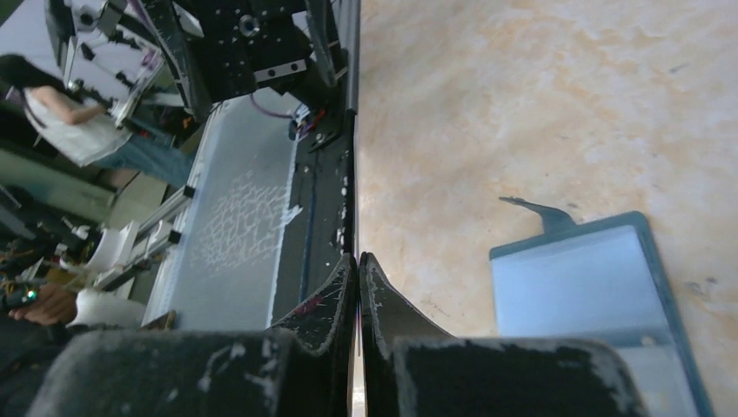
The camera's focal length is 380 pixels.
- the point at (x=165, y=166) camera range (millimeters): 3028
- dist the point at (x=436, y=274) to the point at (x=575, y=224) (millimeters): 118
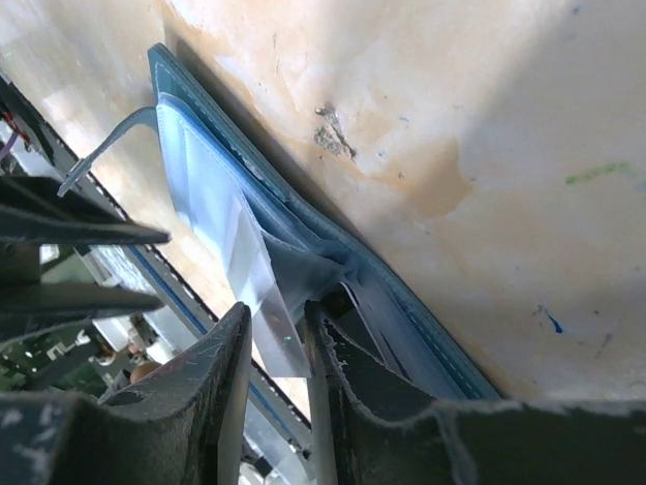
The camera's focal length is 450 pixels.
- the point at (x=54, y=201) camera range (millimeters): 208
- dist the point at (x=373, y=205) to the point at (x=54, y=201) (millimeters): 177
